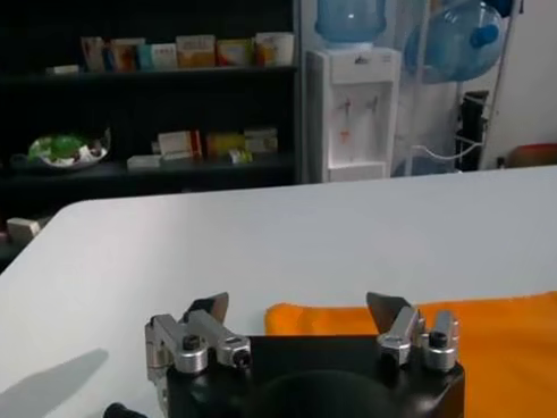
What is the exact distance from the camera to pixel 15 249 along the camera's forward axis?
1623 millimetres

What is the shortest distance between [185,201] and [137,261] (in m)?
0.13

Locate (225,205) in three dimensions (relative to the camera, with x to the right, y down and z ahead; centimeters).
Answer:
(-6.8, -0.5, 47.8)

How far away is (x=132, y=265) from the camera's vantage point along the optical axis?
37.1cm

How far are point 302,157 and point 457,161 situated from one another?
774mm

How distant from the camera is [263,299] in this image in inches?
12.58

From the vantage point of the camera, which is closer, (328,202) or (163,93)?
(328,202)

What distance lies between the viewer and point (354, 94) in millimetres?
1380

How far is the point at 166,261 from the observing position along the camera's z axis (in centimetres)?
37.5

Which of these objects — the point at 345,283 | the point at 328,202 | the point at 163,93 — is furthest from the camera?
the point at 163,93

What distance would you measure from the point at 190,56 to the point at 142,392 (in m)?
1.47

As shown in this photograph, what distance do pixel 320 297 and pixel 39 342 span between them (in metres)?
0.23

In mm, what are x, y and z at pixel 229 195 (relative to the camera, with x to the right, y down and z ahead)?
(-65, -17, 501)

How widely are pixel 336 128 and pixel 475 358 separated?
1256 mm

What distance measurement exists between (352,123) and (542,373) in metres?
1.28

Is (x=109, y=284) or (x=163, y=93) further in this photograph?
(x=163, y=93)

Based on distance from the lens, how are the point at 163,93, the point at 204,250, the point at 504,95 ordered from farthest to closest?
1. the point at 504,95
2. the point at 163,93
3. the point at 204,250

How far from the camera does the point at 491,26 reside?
1.24 metres

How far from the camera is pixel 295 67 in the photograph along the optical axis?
136.9cm

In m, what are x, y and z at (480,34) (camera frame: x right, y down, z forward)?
(0.682, -0.587, 1.256)

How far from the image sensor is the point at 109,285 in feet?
1.13

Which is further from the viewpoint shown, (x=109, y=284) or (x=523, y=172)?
(x=523, y=172)

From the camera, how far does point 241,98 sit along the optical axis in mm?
1660
